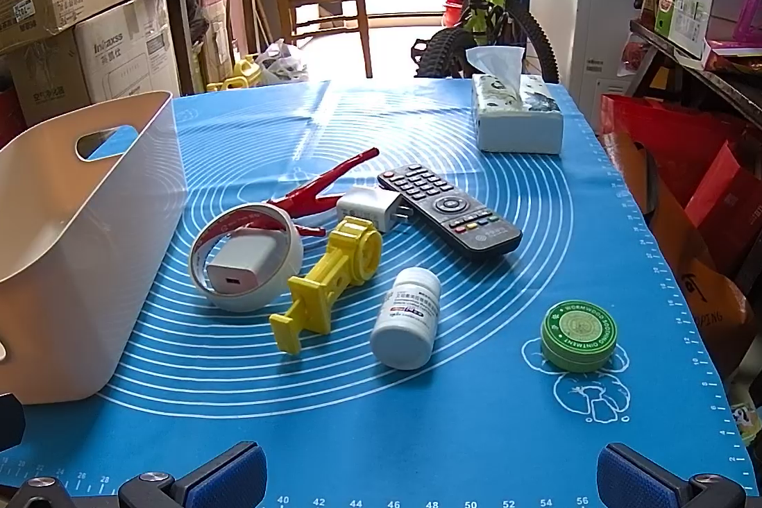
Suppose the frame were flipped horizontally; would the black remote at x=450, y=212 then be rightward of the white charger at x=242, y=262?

no

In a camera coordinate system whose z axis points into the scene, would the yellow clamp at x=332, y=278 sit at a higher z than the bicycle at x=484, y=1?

no

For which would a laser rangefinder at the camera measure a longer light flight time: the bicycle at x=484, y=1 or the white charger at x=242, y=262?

the bicycle

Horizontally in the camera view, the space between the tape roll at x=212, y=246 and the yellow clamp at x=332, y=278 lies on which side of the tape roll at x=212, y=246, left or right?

right

